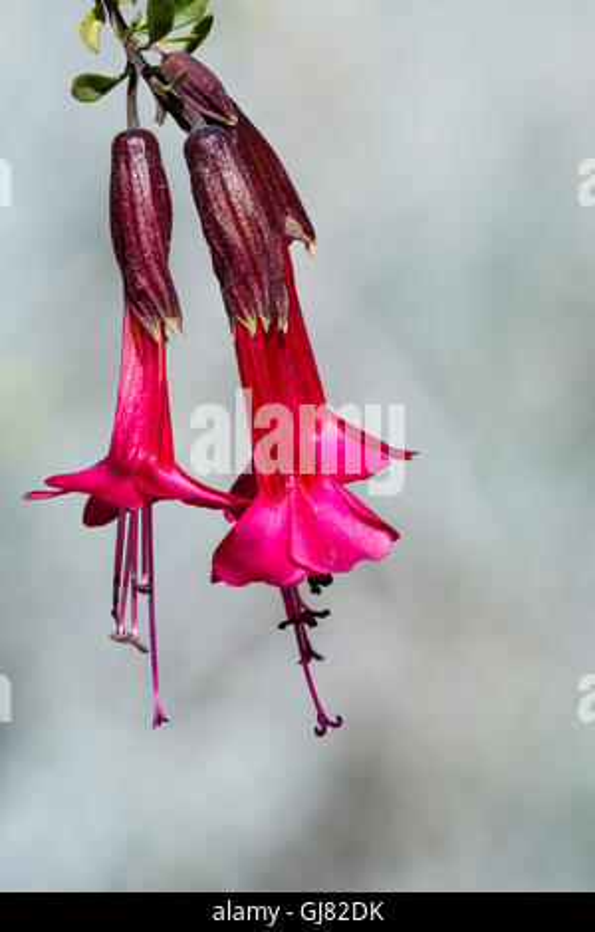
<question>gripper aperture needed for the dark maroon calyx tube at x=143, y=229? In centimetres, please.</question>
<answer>0.8 cm.</answer>
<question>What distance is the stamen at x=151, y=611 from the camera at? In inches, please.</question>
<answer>9.1 in.</answer>
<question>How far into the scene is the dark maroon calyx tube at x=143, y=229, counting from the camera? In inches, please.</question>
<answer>9.3 in.</answer>
